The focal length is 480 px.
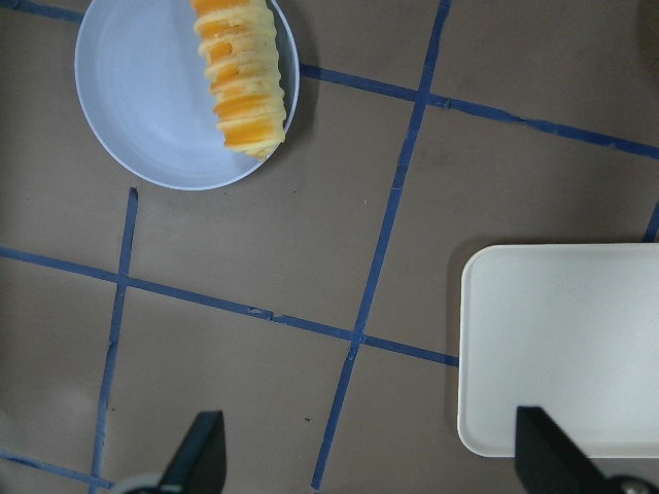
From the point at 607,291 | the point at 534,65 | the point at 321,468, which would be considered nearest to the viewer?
the point at 534,65

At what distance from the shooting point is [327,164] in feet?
1.456

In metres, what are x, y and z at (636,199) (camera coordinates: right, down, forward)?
(0.275, -0.043, 0.431)

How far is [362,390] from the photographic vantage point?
488 mm

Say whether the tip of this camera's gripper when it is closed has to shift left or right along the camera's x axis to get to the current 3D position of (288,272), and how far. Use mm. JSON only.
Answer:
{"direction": "left", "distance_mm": 54}

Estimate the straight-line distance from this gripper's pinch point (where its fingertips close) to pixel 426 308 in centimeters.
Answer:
31.6

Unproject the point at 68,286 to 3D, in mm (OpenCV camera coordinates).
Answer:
(-268, 40, 487)

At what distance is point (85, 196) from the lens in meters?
0.467

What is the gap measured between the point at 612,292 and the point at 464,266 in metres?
0.139

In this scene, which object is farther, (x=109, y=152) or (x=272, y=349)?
(x=272, y=349)

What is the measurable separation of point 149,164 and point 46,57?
0.139 metres

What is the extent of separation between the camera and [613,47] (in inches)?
16.01

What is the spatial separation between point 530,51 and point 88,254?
45.6cm

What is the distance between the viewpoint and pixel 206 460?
125 millimetres

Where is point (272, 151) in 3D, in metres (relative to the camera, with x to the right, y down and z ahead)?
(-0.050, -0.081, 0.407)

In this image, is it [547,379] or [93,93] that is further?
[547,379]

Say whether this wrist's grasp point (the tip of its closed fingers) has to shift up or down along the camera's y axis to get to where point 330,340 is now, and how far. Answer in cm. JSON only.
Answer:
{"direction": "down", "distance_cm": 3.6}

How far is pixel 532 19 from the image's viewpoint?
0.406m

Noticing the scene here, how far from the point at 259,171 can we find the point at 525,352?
31.0 centimetres

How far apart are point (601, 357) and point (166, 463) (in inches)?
18.27

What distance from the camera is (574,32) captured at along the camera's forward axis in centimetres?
40.6

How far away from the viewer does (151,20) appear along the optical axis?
0.426m

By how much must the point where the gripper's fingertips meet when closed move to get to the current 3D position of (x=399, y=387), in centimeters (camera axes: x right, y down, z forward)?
(5.6, 8.5, 32.5)

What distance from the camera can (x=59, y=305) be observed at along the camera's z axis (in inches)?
19.37

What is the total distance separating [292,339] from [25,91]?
0.349 metres

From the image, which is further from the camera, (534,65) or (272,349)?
(272,349)

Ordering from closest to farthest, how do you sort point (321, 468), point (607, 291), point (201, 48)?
point (201, 48) → point (607, 291) → point (321, 468)
